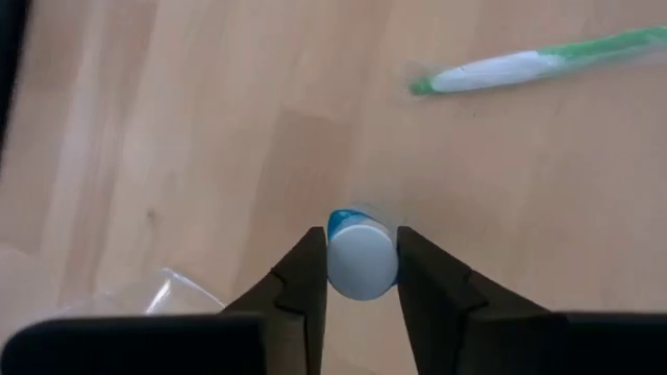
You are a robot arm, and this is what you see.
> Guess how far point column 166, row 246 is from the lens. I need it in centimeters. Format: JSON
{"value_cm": 21.0}
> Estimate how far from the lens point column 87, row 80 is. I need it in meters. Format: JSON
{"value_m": 0.217}
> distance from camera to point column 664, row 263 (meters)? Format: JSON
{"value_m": 0.162}
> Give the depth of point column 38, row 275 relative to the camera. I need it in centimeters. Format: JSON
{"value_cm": 22.8}
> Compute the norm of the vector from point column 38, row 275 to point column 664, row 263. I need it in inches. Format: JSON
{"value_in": 14.4}
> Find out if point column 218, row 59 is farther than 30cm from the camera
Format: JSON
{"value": false}
